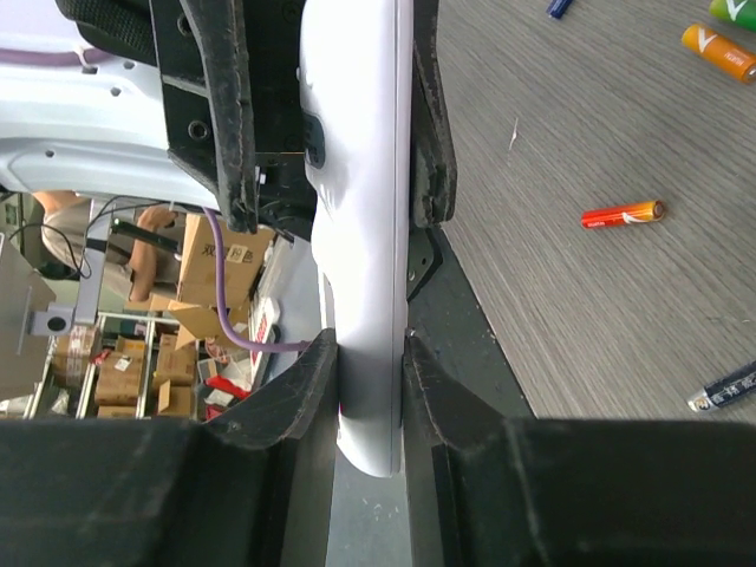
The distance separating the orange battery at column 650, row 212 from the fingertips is 16.5 cm.
